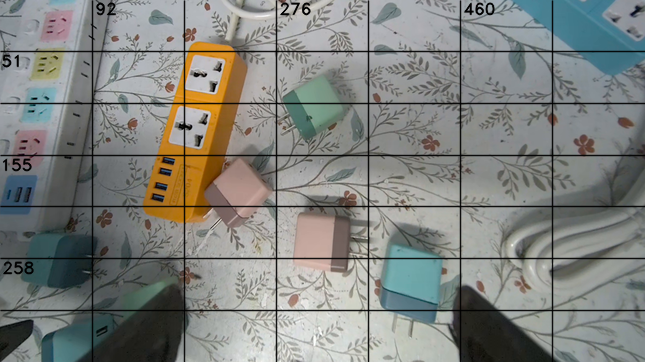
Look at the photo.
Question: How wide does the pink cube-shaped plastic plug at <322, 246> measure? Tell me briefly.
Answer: Close to 0.045 metres.

